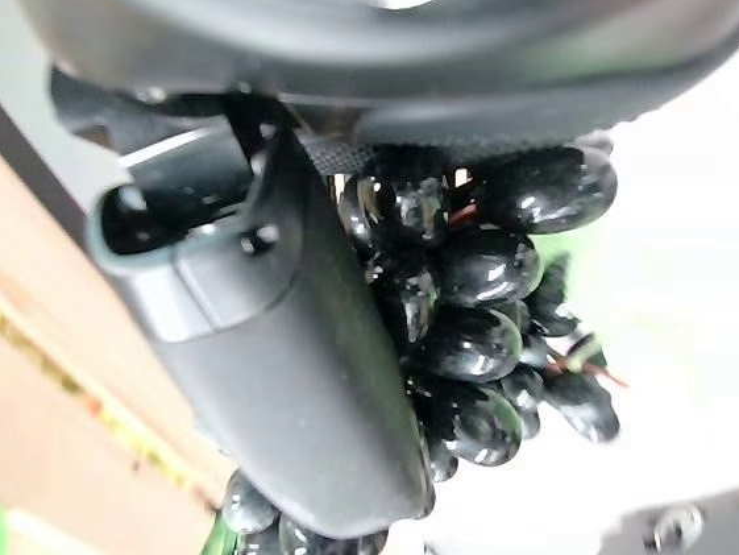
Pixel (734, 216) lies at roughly one hundred fifty-two millimetres from the camera.
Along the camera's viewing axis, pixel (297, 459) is sixty-nine millimetres out.
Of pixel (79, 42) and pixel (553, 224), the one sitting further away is pixel (553, 224).
